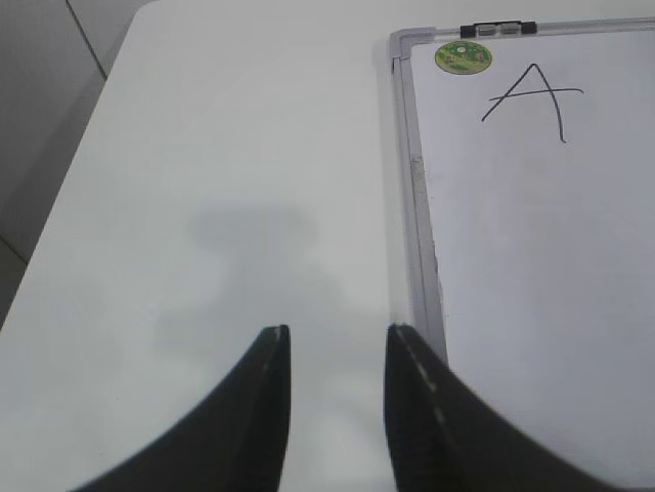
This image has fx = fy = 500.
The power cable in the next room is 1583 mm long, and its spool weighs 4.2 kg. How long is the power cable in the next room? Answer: The power cable in the next room is 1583 mm long.
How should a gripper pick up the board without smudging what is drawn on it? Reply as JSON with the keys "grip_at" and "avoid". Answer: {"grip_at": "the grey frame along its edge", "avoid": "touching the drawn lines on the white surface"}
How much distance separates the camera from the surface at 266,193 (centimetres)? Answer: 47.0
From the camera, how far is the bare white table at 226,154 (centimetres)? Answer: 50.4
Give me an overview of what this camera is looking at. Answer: A white board with a grey frame lies on a white table, at the right of the view. Dark lines on the board form what looks like a letter A, and there is a green oval near its top corner. Two black gripper fingers reach in from the bottom, and the left part of the table is empty.
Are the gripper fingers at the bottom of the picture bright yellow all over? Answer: No, they are black.
